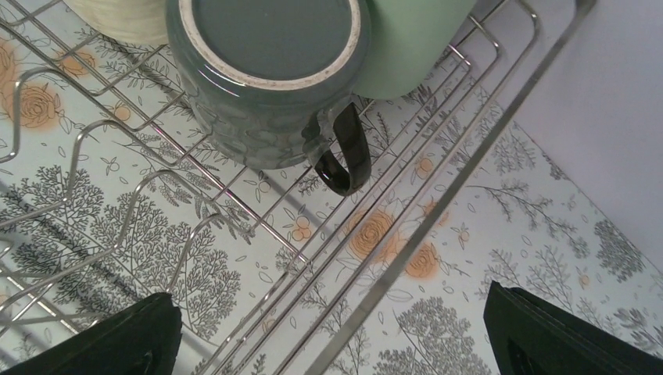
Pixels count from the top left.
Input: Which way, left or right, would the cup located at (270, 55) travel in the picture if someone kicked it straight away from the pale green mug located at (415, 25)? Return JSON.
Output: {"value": "left"}
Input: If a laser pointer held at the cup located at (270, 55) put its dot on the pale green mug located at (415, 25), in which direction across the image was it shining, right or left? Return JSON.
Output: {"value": "right"}
